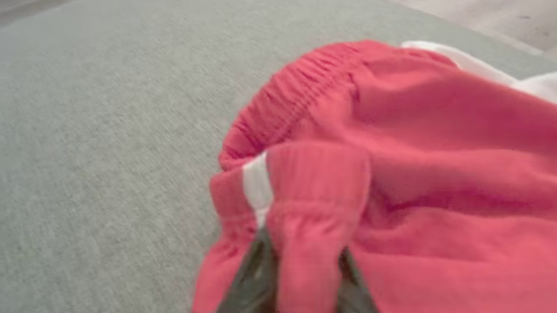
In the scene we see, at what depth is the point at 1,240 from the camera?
0.149 meters

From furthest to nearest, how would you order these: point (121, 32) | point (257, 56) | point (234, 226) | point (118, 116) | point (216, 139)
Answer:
1. point (121, 32)
2. point (257, 56)
3. point (118, 116)
4. point (216, 139)
5. point (234, 226)

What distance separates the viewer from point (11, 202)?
0.542 ft

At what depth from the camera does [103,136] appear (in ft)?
0.624

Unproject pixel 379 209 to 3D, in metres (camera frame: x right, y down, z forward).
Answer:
(0.033, 0.017, 0.115)

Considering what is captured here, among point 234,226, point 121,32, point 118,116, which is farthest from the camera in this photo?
point 121,32

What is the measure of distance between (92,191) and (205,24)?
170mm

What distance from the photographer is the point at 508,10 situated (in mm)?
1098

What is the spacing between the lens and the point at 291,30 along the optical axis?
0.870ft

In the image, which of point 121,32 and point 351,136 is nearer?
point 351,136

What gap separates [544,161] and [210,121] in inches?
5.79

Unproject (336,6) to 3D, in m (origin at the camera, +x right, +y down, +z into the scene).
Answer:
(0.047, -0.119, 0.301)

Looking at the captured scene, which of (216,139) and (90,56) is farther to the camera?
(90,56)

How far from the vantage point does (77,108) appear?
21.5 cm

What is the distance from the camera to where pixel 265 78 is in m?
0.215

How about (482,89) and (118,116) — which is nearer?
(482,89)

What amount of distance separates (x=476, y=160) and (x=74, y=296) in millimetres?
149

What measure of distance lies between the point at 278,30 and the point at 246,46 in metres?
0.032

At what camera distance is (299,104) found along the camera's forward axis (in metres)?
0.116

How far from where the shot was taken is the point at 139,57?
0.253 meters

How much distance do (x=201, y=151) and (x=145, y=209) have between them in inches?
1.50

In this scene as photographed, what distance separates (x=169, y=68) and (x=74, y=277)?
0.146 m

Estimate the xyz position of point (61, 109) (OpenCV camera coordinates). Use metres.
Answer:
(-0.126, -0.027, 0.217)
